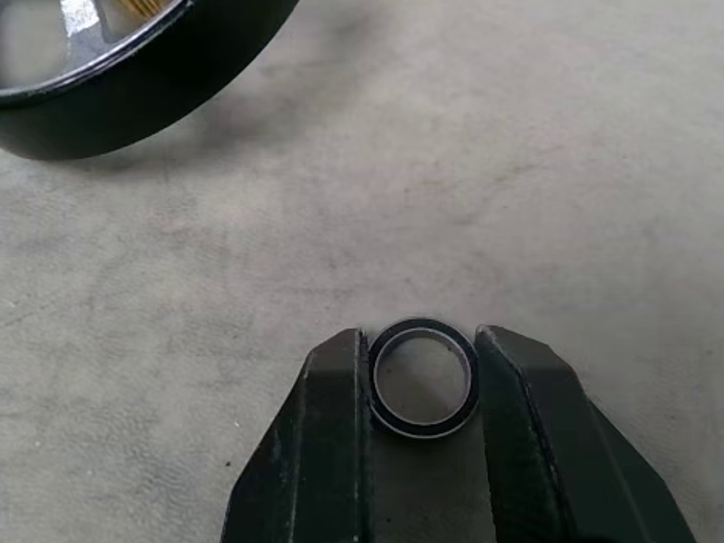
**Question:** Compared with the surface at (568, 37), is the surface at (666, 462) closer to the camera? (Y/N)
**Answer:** Y

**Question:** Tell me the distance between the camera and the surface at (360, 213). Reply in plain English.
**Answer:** 115 mm.

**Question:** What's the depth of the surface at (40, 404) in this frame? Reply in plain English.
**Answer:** I'd estimate 101 mm.

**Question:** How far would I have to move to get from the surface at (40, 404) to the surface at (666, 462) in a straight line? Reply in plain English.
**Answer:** Roughly 101 mm in a straight line.

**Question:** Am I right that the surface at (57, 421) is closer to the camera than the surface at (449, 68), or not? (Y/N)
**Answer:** Y

